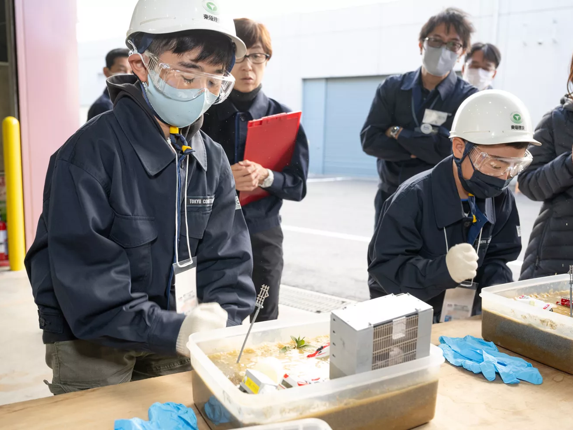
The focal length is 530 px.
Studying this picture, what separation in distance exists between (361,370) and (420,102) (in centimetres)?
215

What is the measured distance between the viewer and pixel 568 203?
2091 millimetres

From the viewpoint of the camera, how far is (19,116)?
15.6ft

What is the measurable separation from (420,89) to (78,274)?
2.20 metres

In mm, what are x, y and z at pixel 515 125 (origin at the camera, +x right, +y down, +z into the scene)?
(720, -280, 1637)

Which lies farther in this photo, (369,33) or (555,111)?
(369,33)

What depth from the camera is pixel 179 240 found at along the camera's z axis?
1425mm

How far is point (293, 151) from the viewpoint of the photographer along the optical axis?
2471mm

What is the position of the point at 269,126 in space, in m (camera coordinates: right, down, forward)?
(-0.07, -0.38, 2.25)

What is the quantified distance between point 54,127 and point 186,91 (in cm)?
397

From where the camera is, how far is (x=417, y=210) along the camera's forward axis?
5.97 feet

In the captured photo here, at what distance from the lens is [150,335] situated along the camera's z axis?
126 cm

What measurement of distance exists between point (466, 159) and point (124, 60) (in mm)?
2913

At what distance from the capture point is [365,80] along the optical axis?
42.8 feet

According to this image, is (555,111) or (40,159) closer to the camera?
(555,111)

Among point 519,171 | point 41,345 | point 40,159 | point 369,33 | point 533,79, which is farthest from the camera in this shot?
point 369,33

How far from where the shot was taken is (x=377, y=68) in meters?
12.6

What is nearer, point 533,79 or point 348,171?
point 533,79

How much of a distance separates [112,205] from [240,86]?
3.83 ft

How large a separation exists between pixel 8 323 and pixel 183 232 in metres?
2.76

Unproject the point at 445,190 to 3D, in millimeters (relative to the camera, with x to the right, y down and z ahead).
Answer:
(543, -85, 1792)

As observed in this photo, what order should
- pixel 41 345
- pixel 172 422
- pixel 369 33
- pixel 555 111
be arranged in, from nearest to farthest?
pixel 172 422, pixel 555 111, pixel 41 345, pixel 369 33

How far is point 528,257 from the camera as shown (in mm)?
2223
